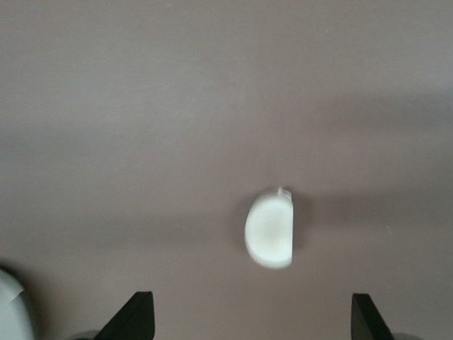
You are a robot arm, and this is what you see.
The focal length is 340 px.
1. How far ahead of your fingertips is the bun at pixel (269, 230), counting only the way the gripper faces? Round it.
approximately 0.14 m
